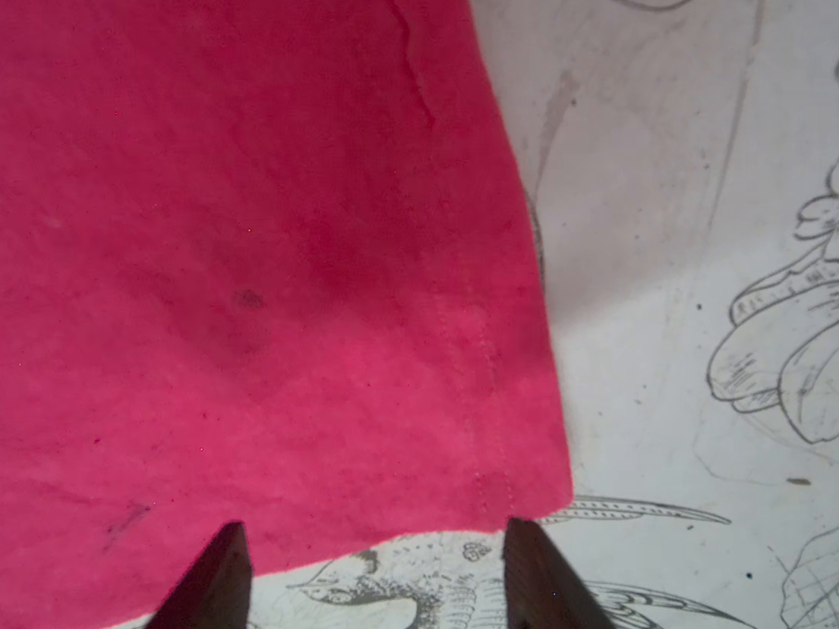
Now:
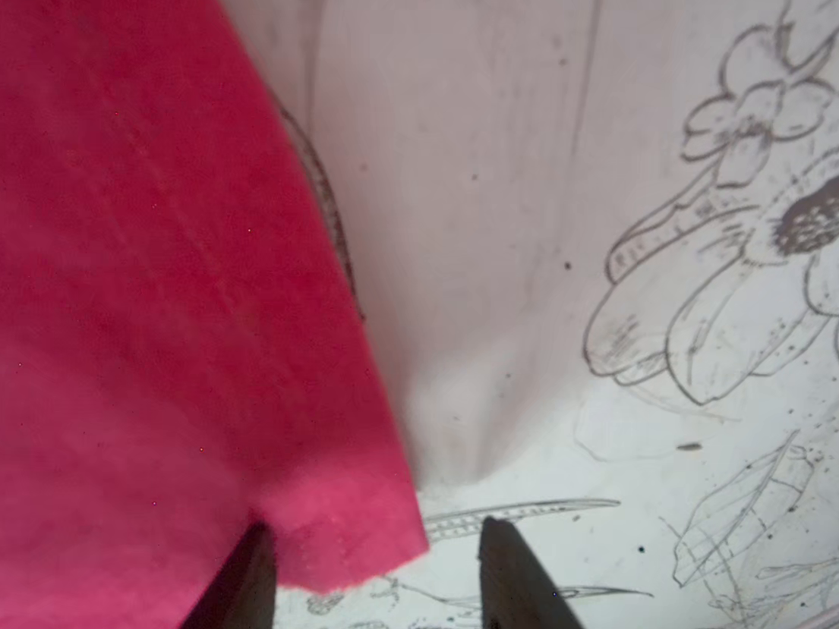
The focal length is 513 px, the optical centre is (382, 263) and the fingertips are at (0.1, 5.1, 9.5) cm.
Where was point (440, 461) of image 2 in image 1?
[582, 447]
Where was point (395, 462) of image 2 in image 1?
[558, 433]
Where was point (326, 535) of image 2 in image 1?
[498, 484]
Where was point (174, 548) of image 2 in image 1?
[390, 471]
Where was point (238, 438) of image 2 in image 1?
[456, 393]
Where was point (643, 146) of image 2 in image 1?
[763, 226]
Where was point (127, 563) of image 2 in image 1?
[359, 475]
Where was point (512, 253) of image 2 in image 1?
[658, 292]
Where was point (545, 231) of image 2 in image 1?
[684, 279]
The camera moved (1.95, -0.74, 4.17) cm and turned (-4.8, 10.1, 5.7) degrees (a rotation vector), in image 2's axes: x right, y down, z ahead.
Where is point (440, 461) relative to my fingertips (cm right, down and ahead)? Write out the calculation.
Match in image 1: (582, 447)
Lens distortion: small
Without the rotation = (582, 447) rotated by (4.8, -10.1, -5.7) degrees = (494, 377)
Disparity in y = 377 - 461 = -84 px
Pixels from centre = 377 - 263 = 114 px
Depth = (focal length × move down - pixels from centre × move ahead) / disparity = (513 × (-0.74) - 114 × 4.17) / (-84) = (-379.62 - 475.38) / (-84) = -855 / (-84) = 10.2 cm
Right of the camera ≈ 1.1 cm
Down from the camera ≈ 3.7 cm
From the fingertips = (right, down, depth) - fingertips = (1.1, 3.7, 10.2) - (0.1, 5.1, 9.5) = (1.0, -1.4, 0.7) cm
Between the fingers? maybe
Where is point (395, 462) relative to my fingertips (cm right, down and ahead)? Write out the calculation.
Match in image 1: (558, 433)
Lens distortion: small
Without the rotation = (558, 433) rotated by (4.8, -10.1, -5.7) degrees = (472, 367)
Disparity in y = 367 - 462 = -95 px
Pixels from centre = 367 - 263 = 104 px
Depth = (focal length × move down - pixels from centre × move ahead) / disparity = (513 × (-0.74) - 104 × 4.17) / (-95) = (-379.62 - 433.68) / (-95) = -813.3 / (-95) = 8.6 cm
Right of the camera ≈ 0.2 cm
Down from the camera ≈ 3.1 cm
From the fingertips = (right, down, depth) - fingertips = (0.2, 3.1, 8.6) - (0.1, 5.1, 9.5) = (0.1, -2.0, -0.9) cm
Between the fingers? no
